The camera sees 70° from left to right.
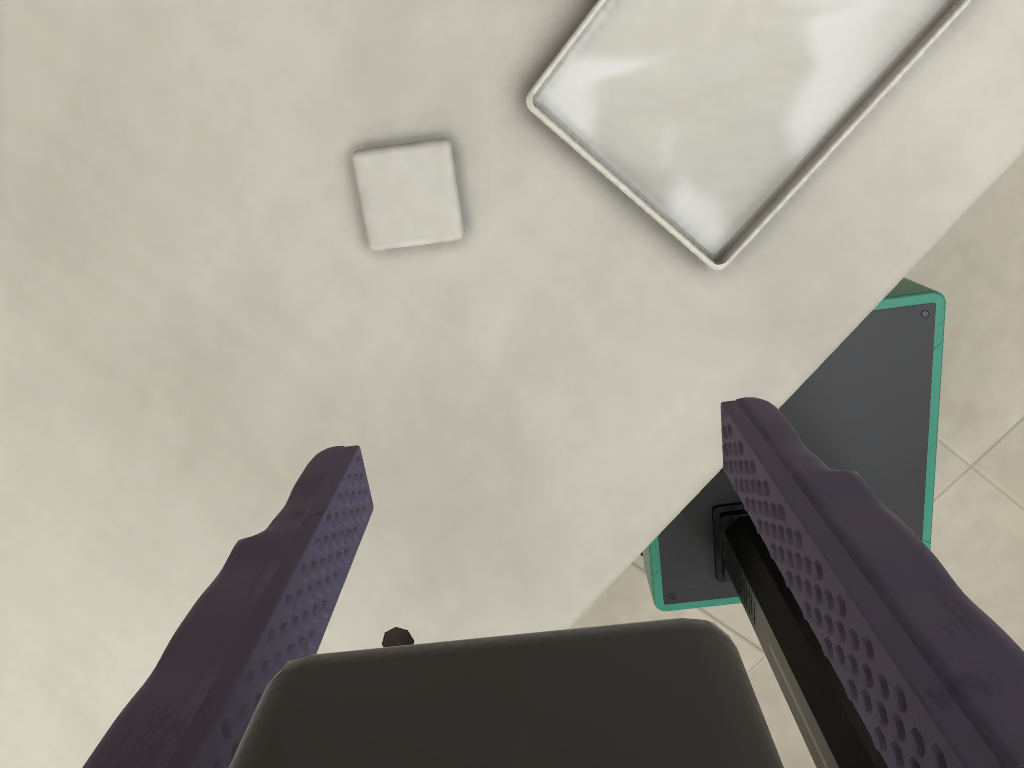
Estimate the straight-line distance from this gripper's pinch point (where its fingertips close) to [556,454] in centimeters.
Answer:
25.7

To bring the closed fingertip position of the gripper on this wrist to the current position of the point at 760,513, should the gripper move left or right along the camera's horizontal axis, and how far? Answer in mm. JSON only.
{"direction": "right", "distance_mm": 39}

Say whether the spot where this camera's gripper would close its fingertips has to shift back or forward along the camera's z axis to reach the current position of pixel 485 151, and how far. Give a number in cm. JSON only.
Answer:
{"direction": "forward", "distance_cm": 19.7}

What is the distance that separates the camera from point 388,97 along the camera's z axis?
0.357 m

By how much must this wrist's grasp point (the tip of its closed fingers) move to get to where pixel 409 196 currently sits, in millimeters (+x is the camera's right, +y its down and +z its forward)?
(-58, -110, 197)

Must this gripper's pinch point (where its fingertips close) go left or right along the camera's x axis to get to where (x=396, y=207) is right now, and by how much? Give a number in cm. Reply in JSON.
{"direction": "left", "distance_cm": 6.5}

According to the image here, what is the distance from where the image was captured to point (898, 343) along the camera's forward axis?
0.936 meters

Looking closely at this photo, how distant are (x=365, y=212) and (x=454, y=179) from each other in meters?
0.048

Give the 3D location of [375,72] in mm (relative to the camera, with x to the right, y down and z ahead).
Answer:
(-66, -150, 353)

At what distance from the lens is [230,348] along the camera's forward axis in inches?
15.83

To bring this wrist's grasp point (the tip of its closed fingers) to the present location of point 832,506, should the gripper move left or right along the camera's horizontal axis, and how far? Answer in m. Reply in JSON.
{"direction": "right", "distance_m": 0.043}

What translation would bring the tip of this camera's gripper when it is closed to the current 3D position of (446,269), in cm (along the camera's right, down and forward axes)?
(-4.1, -7.7, 21.8)

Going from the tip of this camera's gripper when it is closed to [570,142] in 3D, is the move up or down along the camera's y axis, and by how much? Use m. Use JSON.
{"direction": "up", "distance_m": 0.132}

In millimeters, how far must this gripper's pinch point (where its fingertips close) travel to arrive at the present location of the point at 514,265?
231

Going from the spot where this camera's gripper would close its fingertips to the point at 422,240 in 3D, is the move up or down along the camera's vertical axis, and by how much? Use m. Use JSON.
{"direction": "up", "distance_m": 0.089}

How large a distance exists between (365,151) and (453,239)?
0.196ft

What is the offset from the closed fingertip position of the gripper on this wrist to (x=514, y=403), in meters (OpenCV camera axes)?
(-0.005, -0.006, 0.244)

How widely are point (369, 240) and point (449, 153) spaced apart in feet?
0.196

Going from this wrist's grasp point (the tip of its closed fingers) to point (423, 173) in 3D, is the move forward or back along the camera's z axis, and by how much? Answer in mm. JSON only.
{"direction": "forward", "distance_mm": 194}

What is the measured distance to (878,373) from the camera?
3.116 feet
